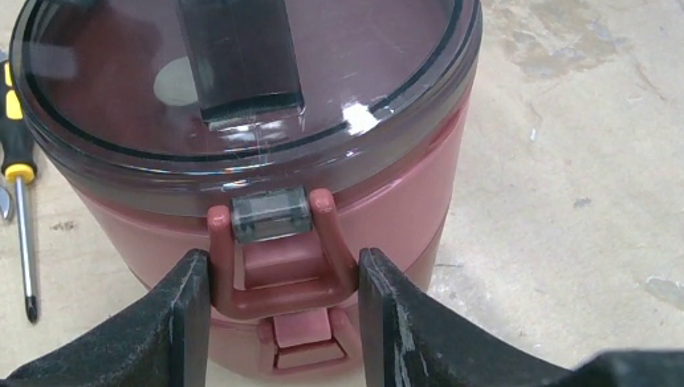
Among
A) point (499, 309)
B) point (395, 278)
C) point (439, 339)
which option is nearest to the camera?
point (439, 339)

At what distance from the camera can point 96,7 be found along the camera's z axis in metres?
0.16

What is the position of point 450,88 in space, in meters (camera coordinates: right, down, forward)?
(0.027, -0.027, 0.148)

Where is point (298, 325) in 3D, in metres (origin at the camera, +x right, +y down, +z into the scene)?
(-0.012, 0.037, 0.162)

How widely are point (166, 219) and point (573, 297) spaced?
0.23 meters

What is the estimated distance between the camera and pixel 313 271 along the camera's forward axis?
143 millimetres

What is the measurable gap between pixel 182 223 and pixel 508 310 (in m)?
0.21

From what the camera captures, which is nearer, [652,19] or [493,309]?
[493,309]

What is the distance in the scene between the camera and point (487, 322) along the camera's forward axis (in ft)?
0.98

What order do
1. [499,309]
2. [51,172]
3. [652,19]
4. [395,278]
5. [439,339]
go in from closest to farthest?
[439,339] < [395,278] < [499,309] < [51,172] < [652,19]

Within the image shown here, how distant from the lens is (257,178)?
132 millimetres

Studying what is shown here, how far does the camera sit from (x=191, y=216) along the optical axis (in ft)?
0.46

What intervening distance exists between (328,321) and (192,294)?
5.8 cm

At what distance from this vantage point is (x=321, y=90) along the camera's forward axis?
144 millimetres

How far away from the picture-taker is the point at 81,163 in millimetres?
139

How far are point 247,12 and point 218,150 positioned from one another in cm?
3.3

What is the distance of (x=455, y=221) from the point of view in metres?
0.33

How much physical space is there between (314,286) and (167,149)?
50 mm

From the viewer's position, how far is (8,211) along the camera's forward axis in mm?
345

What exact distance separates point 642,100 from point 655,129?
2.4cm

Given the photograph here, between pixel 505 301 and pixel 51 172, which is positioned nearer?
pixel 505 301

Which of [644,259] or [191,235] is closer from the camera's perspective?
[191,235]

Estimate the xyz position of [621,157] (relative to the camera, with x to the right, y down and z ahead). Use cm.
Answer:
(16.5, -2.2, 35.4)
